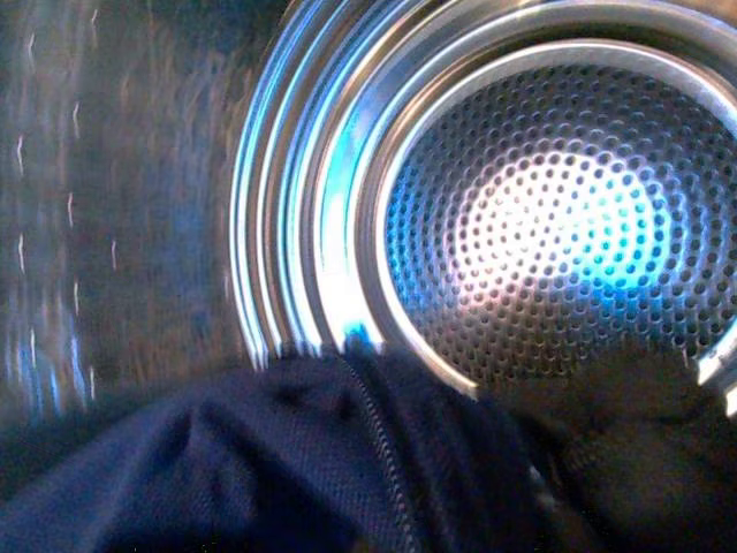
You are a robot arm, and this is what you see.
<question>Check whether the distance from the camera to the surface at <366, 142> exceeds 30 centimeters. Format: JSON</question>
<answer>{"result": true}</answer>
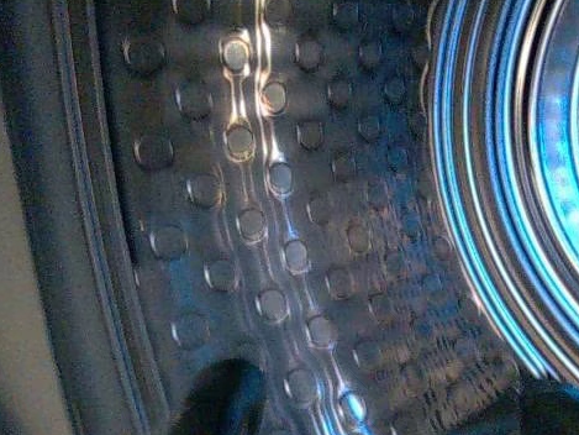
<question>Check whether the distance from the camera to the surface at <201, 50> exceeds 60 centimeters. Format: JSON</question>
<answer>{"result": false}</answer>
